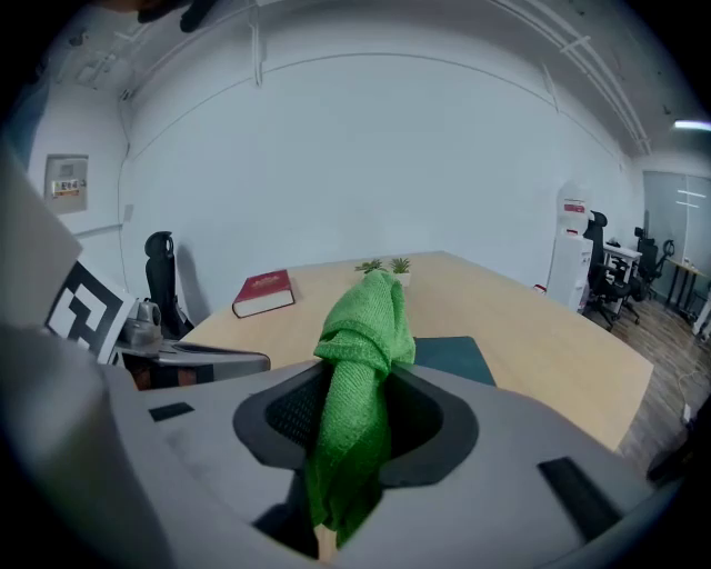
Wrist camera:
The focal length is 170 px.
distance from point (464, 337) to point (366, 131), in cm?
108.8

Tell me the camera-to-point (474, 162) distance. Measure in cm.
81.3

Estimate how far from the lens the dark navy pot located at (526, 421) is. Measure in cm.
No dark navy pot visible.

